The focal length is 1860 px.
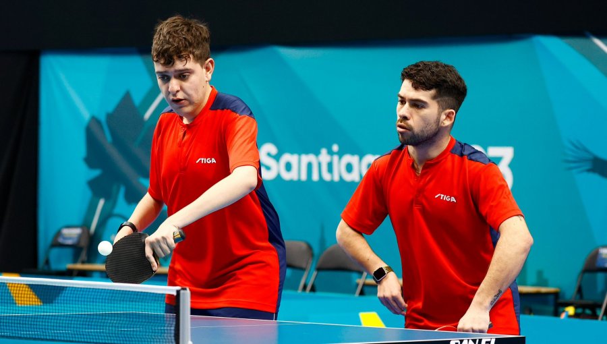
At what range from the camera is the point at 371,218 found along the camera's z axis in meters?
7.95

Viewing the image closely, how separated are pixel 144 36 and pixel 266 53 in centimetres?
174

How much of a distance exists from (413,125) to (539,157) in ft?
30.7

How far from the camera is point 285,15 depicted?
61.2ft

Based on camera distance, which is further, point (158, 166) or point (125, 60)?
point (125, 60)

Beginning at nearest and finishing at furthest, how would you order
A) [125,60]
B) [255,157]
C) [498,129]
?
[255,157], [498,129], [125,60]

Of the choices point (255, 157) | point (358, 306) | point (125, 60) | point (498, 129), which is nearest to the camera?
point (255, 157)

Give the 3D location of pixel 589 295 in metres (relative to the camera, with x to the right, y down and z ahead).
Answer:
(2.50, 1.08, 16.33)

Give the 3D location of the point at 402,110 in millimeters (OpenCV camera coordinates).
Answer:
(391, -244, 7371)

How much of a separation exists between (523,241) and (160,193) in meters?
1.89

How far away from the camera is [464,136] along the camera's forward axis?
17203 mm

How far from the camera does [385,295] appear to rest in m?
7.45

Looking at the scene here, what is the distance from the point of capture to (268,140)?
18906mm

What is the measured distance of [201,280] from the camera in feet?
24.9

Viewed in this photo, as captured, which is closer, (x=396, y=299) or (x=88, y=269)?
(x=396, y=299)

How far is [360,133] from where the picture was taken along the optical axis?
1812cm

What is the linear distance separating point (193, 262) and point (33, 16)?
548 inches

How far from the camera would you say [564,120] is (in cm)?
1630

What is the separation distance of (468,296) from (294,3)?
11333 millimetres

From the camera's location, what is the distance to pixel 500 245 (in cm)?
691

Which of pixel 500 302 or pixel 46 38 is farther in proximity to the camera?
pixel 46 38

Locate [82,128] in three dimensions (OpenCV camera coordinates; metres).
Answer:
(-2.51, -0.49, 21.16)

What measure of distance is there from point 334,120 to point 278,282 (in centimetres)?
1072
